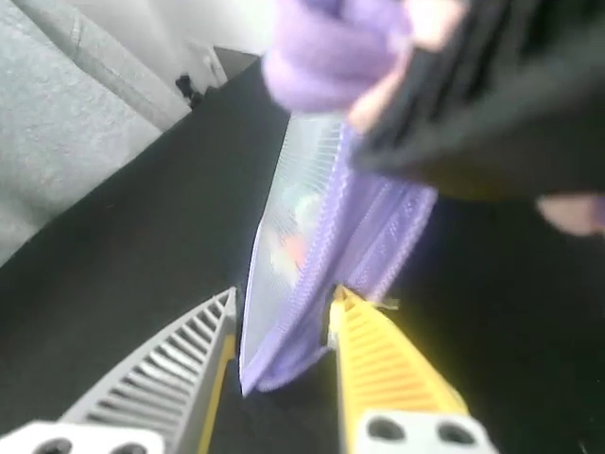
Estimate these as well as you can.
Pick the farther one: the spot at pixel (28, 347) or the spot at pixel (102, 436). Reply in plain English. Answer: The spot at pixel (28, 347) is further away.
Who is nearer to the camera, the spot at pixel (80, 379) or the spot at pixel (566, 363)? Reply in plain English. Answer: The nearer one is the spot at pixel (566, 363).
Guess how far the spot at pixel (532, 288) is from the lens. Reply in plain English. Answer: Around 8.6 inches.
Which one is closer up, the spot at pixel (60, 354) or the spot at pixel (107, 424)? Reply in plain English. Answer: The spot at pixel (107, 424), I think.
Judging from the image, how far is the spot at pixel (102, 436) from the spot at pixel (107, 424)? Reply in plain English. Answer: About 0.3 inches.
